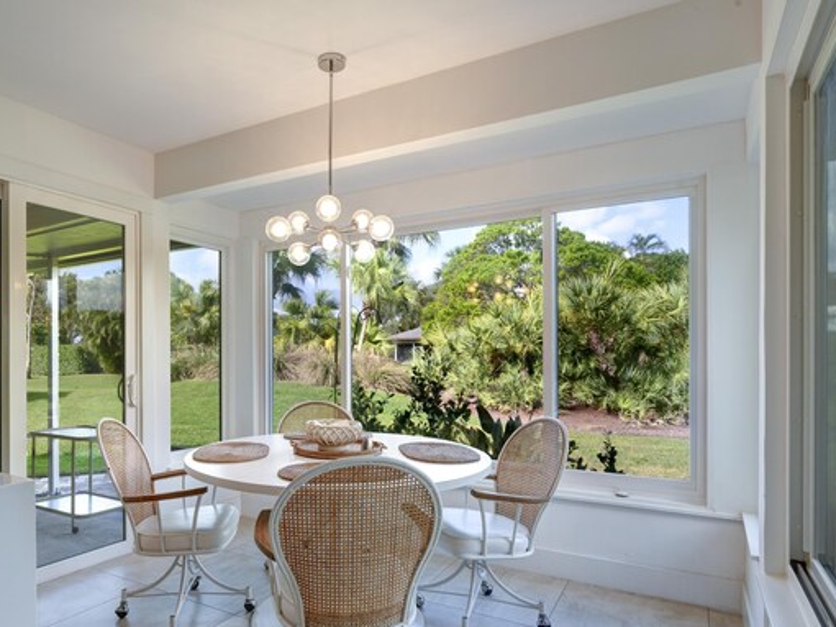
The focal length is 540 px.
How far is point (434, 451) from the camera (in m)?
2.56
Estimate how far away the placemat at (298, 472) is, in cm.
219.1
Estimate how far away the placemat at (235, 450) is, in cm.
261.7
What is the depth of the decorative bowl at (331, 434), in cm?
259.8
